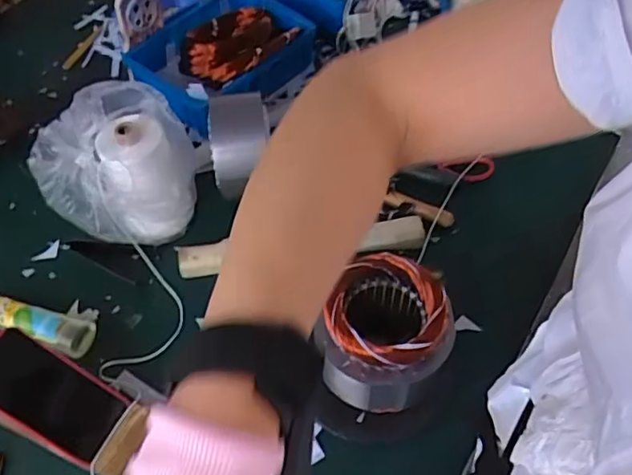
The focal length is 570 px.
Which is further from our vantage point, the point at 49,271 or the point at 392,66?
the point at 49,271

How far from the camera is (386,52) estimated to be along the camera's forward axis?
0.315 meters

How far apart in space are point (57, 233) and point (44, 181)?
11.5cm

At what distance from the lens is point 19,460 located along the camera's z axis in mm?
666

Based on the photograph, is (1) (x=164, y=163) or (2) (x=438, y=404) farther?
(1) (x=164, y=163)

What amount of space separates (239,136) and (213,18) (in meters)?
0.358

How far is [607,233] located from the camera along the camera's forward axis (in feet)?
0.892

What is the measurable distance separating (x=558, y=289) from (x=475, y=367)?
0.142 meters

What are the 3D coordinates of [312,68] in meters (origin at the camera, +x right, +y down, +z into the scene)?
(-0.007, -0.314, 1.061)

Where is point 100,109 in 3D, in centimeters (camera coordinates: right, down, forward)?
(-26.7, -15.9, 70.8)

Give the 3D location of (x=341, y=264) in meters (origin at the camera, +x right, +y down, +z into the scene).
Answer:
(0.013, 0.014, 0.291)

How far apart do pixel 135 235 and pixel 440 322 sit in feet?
1.424

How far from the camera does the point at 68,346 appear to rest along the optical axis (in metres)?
0.704

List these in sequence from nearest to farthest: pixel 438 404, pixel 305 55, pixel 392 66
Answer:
pixel 392 66 < pixel 438 404 < pixel 305 55

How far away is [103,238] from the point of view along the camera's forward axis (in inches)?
30.23

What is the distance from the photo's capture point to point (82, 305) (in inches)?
29.90

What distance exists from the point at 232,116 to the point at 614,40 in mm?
603

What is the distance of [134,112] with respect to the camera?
0.720 metres

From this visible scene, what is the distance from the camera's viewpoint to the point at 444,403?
673 mm

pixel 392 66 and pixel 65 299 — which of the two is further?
pixel 65 299

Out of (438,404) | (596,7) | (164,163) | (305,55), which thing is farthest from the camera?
(305,55)

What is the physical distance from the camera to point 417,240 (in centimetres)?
78.8

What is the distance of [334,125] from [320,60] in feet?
2.653
